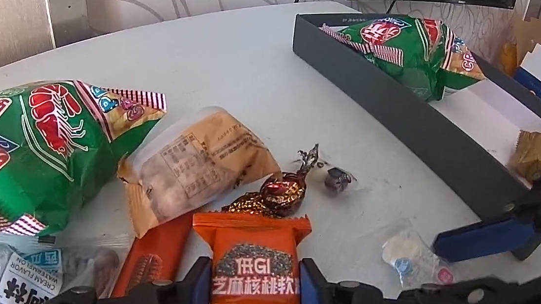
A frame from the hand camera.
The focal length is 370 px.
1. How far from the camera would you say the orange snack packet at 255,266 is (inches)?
approx. 5.6 in
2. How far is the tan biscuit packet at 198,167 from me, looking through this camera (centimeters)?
approx. 18.0 cm
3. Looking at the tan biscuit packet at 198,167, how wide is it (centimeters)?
approx. 4.5 cm
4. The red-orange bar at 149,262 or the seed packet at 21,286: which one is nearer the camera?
the seed packet
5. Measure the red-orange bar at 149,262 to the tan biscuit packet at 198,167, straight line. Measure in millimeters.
approx. 52 mm
